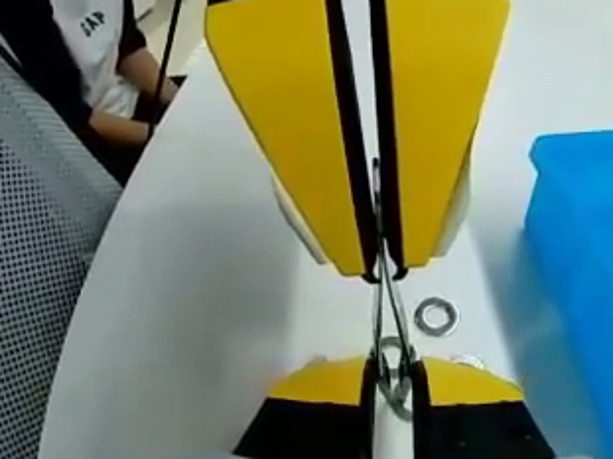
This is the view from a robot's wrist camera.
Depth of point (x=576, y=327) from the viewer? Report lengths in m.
~0.143 metres

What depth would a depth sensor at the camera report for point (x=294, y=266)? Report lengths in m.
~0.205 metres

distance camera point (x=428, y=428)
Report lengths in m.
~0.077 metres

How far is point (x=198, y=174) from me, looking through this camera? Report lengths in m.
~0.262 metres

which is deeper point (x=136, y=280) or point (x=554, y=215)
point (x=136, y=280)

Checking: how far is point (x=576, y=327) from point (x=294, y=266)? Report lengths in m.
~0.132 metres

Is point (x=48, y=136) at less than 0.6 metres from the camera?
yes

